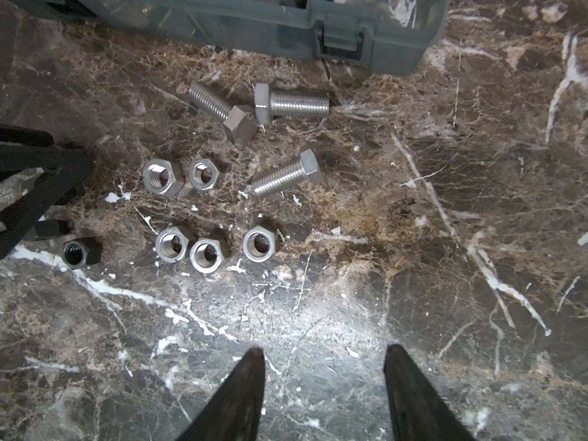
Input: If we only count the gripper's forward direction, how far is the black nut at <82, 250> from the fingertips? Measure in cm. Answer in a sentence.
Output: The approach depth from the fingertips to the black nut at <82, 250> is about 9.2 cm.
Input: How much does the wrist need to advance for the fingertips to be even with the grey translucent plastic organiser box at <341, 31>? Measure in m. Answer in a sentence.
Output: Ignoring sideways offset, the grey translucent plastic organiser box at <341, 31> is ahead of the fingertips along the gripper's pointing direction by 0.106 m.
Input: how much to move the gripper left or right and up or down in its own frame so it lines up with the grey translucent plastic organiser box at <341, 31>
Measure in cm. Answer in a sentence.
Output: To line the gripper up with the grey translucent plastic organiser box at <341, 31> in its own frame, it should move 0.8 cm right and 11.3 cm up.
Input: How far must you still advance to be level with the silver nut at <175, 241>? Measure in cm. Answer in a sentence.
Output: In the gripper's forward direction, the gap from the tips to the silver nut at <175, 241> measures 10.1 cm.
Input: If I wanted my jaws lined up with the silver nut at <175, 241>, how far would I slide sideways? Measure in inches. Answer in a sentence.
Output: Relative to the jaws, the side-to-side position of the silver nut at <175, 241> is 4.6 in left.
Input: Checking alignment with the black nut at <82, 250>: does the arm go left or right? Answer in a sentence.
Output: The side of the gripper that the black nut at <82, 250> is on is the left.
